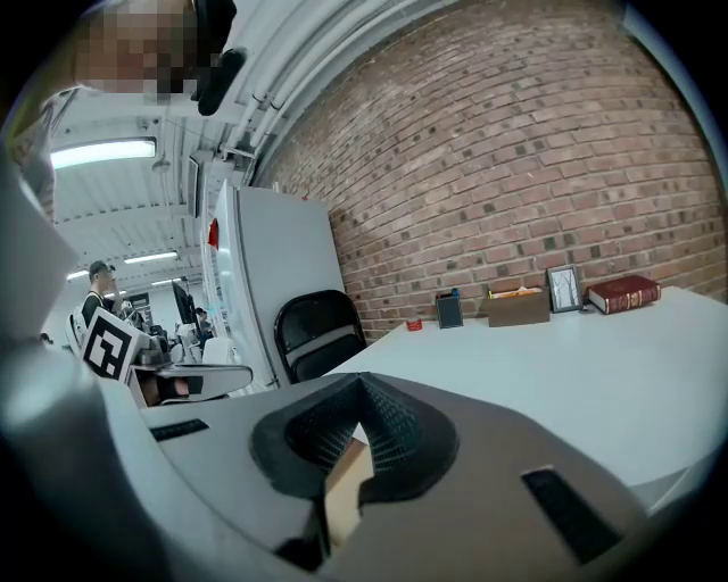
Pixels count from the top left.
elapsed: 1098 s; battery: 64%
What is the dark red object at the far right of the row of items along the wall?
Book

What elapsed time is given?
1098 seconds

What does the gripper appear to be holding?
It is holding a flat, light tan object with a pale tip.

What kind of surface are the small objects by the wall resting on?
They are resting on a white tabletop.

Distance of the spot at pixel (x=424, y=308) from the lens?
About 77.2 cm.

